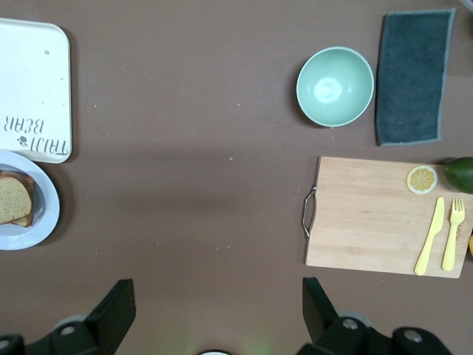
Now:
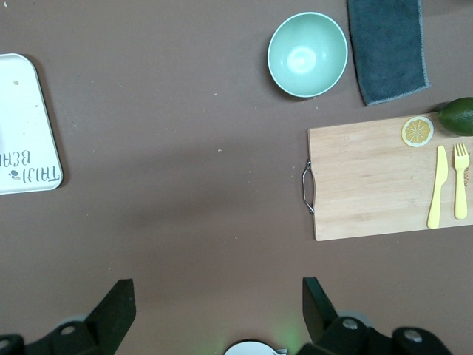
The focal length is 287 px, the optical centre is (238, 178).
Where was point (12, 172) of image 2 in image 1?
[21, 138]
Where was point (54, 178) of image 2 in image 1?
[62, 152]
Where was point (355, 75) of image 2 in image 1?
[374, 114]
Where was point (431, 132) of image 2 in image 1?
[435, 182]
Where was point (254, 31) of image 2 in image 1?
[288, 53]
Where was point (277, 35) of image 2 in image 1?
[311, 62]
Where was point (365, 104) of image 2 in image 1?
[378, 144]
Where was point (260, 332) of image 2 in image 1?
[232, 345]
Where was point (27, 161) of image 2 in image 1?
[39, 130]
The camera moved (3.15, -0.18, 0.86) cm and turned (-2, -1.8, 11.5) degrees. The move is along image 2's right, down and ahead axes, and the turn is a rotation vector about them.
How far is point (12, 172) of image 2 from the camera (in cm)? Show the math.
In image 1: (21, 138)
Lens distortion: small
With the camera's turn undone = (21, 138) rotated by (2, 1.8, -11.5) degrees = (30, 171)
Parallax in x = 30 - 12 = 18 px
Pixels from centre = 30 - 238 = -208 px
Depth = (focal length · move right - pixels from centre · move ahead) / parallax = (287 · 3.15 - (-208) · 0.86) / 18 = (904.05 - (-178.88)) / 18 = 1082.93 / 18 = 60.2 cm
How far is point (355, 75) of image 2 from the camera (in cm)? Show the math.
In image 1: (374, 114)
Lens distortion: small
With the camera's turn undone = (374, 114) rotated by (2, 1.8, -11.5) degrees = (370, 75)
Parallax in x = 370 - 355 = 15 px
Pixels from centre = 370 - 238 = 132 px
Depth = (focal length · move right - pixels from centre · move ahead) / parallax = (287 · 3.15 - 132 · 0.86) / 15 = (904.05 - 113.52) / 15 = 790.53 / 15 = 52.7 cm
